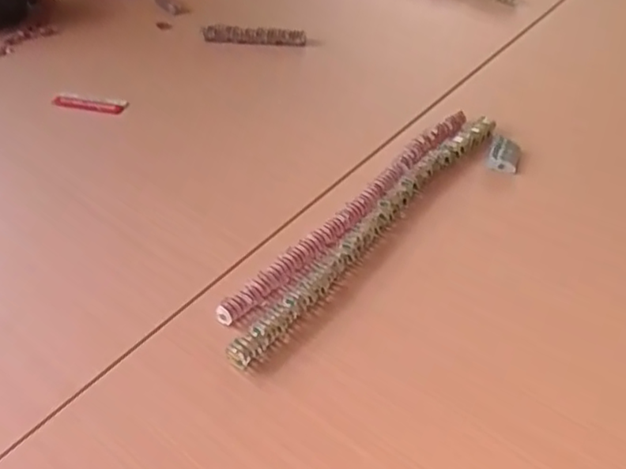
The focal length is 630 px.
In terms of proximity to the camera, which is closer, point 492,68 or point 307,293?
point 307,293

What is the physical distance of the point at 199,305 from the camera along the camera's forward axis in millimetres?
402

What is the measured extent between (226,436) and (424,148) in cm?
26.8

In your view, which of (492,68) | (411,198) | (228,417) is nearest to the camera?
(228,417)

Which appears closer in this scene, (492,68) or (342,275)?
(342,275)

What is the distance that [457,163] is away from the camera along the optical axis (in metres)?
0.486

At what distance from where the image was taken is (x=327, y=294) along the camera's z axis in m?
0.399

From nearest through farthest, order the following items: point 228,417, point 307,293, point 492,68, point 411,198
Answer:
point 228,417
point 307,293
point 411,198
point 492,68

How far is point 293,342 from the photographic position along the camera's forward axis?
377 mm

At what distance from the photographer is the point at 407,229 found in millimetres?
442

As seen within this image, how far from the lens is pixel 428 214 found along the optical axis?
0.454m

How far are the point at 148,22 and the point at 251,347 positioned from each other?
456 millimetres

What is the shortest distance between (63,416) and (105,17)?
497mm

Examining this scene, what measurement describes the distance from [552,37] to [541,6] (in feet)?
0.169

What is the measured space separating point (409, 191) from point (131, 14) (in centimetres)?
41.9

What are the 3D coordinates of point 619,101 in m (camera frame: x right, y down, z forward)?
(0.310, -0.135, 0.642)

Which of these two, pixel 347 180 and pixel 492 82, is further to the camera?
pixel 492 82

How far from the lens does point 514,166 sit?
0.478 metres

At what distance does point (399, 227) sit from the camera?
442 millimetres

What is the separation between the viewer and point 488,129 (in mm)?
505

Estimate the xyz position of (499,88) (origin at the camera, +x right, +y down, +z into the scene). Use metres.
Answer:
(0.180, -0.141, 0.612)

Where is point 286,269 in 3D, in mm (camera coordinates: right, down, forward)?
(-17, 23, 406)

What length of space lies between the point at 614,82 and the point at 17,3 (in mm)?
662
